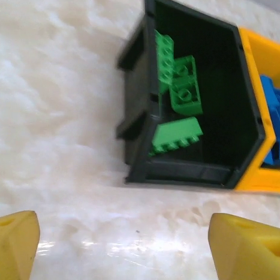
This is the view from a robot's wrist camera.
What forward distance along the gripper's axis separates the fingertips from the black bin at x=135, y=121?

Approximately 4.7 in.

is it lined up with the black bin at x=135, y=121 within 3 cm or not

Yes.

